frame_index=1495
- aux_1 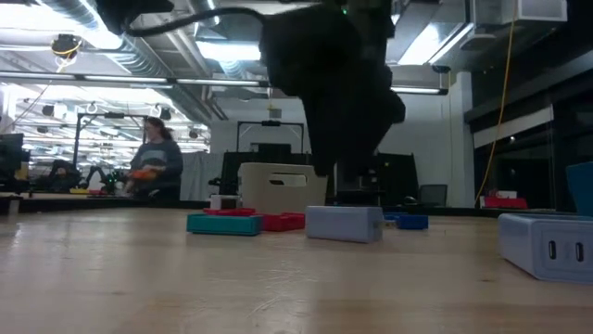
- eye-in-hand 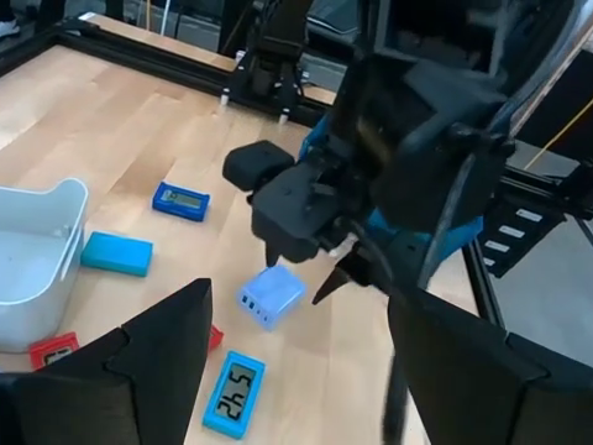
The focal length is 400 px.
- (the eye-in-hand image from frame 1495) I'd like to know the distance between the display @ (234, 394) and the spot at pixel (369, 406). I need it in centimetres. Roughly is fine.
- Looks like 13 cm.
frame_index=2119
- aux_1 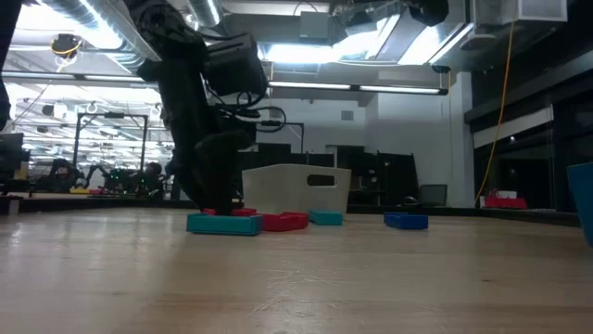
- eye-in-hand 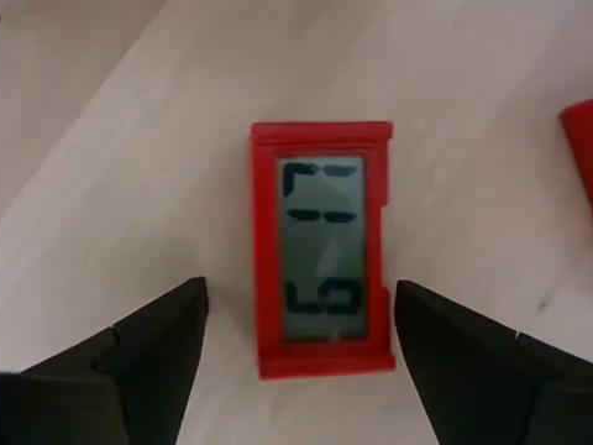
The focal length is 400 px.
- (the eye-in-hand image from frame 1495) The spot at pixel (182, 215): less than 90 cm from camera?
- yes
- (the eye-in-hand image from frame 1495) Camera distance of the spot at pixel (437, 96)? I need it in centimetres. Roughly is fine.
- Looks like 20 cm.
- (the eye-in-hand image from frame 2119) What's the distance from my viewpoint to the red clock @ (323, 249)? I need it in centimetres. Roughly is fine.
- Close to 10 cm.
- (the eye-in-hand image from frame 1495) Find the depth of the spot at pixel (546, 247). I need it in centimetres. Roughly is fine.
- I'd estimate 234 cm.
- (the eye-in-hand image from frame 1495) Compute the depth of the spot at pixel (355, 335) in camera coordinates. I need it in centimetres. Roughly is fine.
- About 42 cm.
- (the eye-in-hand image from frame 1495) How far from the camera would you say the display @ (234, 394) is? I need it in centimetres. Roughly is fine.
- About 32 cm from the camera.
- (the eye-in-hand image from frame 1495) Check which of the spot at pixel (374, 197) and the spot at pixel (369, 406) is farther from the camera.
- The spot at pixel (369, 406) lies farther out.
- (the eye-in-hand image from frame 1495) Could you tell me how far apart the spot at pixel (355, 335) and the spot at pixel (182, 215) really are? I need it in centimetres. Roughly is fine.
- I'd say 24 cm.
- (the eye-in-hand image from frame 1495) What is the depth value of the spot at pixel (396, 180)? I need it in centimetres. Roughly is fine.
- The depth is 20 cm.
